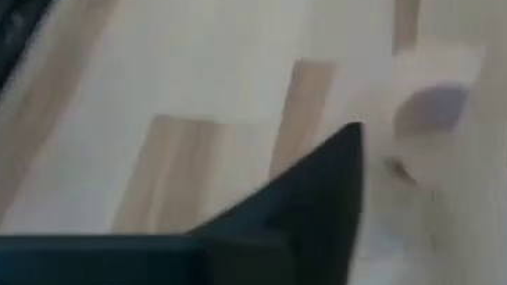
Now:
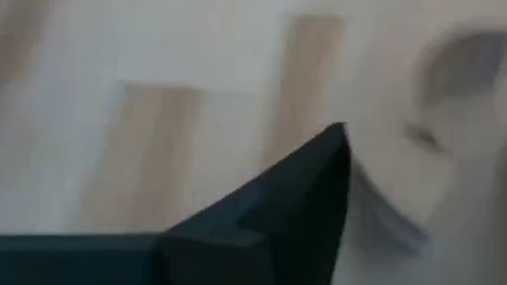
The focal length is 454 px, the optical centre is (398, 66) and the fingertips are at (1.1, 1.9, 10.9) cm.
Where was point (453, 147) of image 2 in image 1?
[421, 178]
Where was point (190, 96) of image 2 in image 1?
[211, 126]
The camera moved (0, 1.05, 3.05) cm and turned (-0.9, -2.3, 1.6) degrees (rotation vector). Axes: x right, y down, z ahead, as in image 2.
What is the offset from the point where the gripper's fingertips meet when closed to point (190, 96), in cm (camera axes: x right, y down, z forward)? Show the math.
In image 1: (211, 126)
Lens distortion: small
Without the rotation = (211, 126) rotated by (0.9, 2.3, -1.6) degrees = (234, 123)
Parallax in x = 234 - 190 = 44 px
Pixels from centre = 234 - 398 = -164 px
Depth = (focal length * move right - pixels from centre * move ahead) / parallax = (454 * 0 - (-164) * 3.05) / 44 = (0 - (-500.2)) / 44 = 500.2 / 44 = 11.4 cm
Right of the camera = (x - centre x) * depth / focal length = (190 - 398) * 11.4 / 454 = -5.2 cm
Down from the camera = (y - centre y) * depth / focal length = (96 - 66) * 11.4 / 454 = 0.8 cm
Offset = (right, down, depth) - fingertips = (-5.2, 0.8, 11.4) - (1.1, 1.9, 10.9) = (-6.3, -1.1, 0.5) cm
Between the fingers? no
